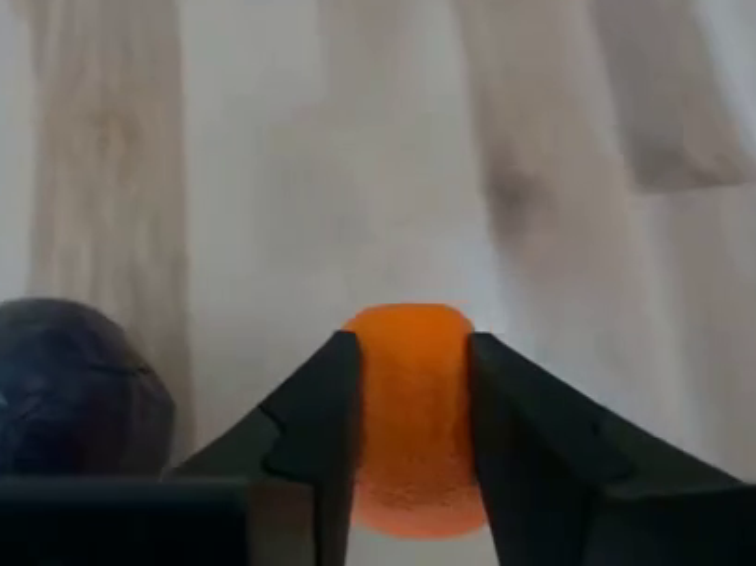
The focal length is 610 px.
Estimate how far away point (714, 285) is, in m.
0.170
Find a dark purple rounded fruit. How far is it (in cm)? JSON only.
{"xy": [30, 390], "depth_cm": 11.7}
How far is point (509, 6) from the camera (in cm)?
19.6
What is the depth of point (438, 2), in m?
0.197
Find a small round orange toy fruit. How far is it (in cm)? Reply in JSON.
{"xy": [410, 417], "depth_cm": 9.3}
